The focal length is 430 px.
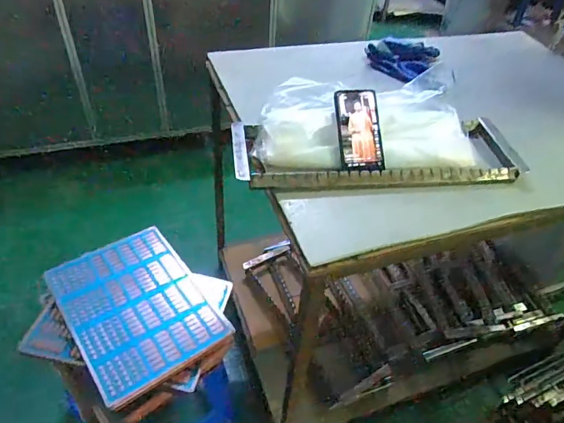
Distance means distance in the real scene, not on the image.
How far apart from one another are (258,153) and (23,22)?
4.354 ft

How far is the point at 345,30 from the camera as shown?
222.0 cm

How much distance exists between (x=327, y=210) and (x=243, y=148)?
0.185 metres

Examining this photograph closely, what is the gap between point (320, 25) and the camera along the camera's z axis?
2.209 m

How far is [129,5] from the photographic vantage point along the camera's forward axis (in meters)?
1.657

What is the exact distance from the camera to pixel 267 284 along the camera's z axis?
1.408 metres

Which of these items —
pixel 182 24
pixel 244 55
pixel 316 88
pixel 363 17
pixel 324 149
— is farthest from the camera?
pixel 363 17

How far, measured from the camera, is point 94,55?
1716mm

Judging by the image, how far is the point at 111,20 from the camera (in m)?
1.669

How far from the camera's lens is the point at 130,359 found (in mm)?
771

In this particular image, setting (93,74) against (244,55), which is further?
(93,74)

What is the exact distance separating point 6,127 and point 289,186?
1.573 meters

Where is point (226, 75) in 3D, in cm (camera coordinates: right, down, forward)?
(-15.7, -38.7, 123.0)

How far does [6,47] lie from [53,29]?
0.633 feet

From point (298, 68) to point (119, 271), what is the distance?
710 mm

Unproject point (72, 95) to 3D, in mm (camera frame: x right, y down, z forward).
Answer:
(-833, -462, 1743)

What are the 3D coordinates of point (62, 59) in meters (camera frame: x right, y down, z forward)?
(-0.837, -0.581, 1.672)

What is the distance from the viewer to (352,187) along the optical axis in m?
0.759

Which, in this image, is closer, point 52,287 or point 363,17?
point 52,287

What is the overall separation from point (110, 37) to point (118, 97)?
24.2 centimetres

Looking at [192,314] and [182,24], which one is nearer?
[192,314]

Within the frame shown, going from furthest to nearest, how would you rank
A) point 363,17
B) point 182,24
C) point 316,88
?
1. point 363,17
2. point 182,24
3. point 316,88

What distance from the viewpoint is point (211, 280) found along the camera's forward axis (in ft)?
3.030
